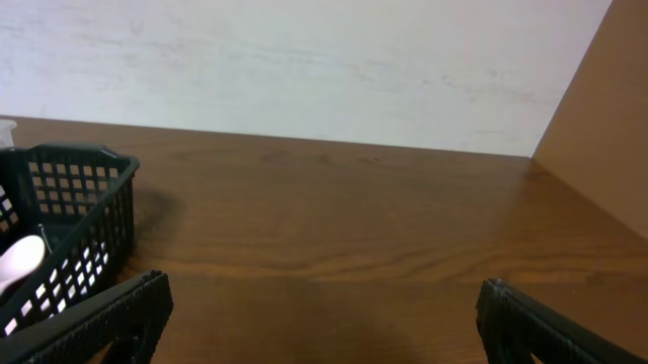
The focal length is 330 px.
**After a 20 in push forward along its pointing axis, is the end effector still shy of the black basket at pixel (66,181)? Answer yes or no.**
no

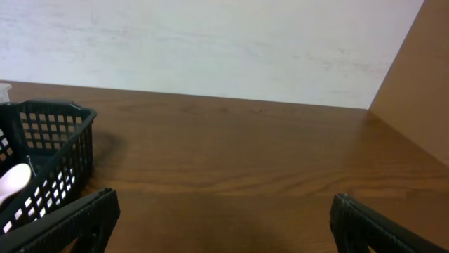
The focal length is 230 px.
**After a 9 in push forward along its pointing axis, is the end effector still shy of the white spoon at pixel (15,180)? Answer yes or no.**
no

